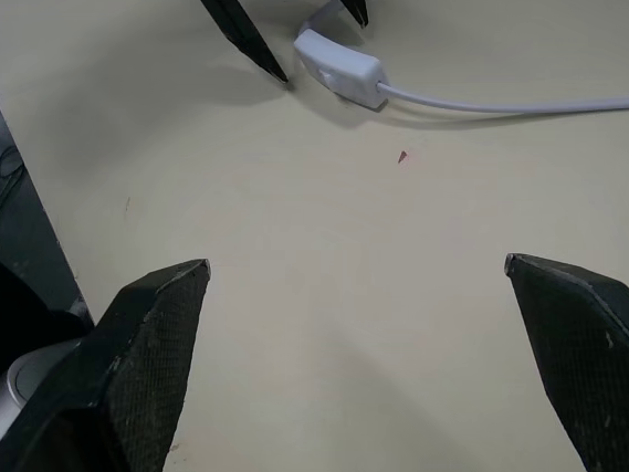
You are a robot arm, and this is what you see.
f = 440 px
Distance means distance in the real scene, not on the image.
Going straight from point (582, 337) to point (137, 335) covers 72 mm.
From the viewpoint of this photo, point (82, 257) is 250 mm away.
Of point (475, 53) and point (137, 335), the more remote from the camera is point (475, 53).
